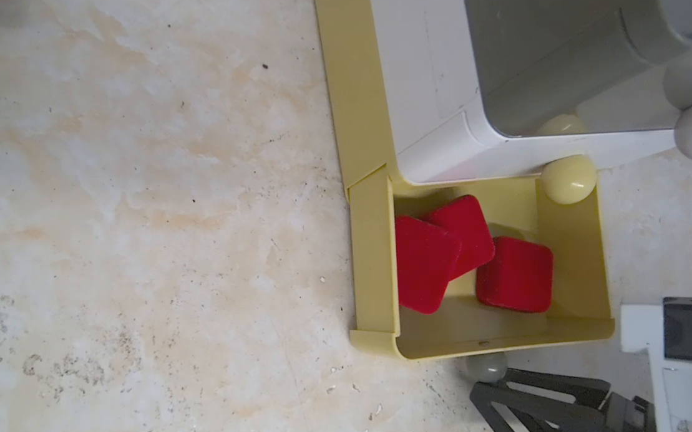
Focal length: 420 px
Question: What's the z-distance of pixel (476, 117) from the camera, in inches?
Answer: about 8.4 in

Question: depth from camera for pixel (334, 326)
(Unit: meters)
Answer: about 0.318 m

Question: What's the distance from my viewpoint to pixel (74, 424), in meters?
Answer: about 0.223 m

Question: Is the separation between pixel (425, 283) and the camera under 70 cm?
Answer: yes

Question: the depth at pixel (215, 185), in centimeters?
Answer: about 29.5 cm

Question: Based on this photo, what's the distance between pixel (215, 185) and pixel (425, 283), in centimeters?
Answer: about 16.7 cm

